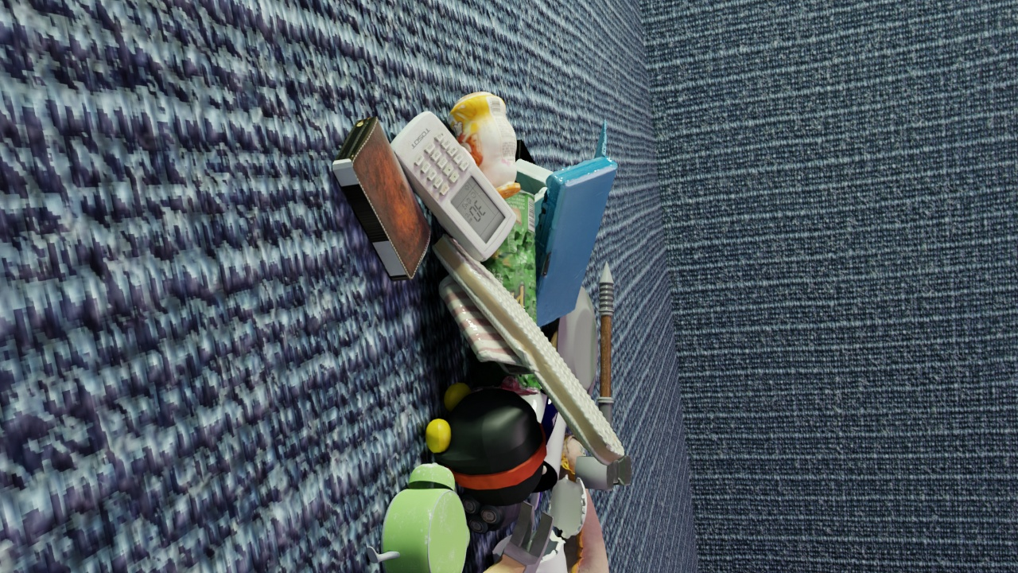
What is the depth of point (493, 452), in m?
0.629
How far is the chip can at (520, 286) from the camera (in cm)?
78.7
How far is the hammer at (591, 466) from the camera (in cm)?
104.0
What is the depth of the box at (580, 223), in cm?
89.3
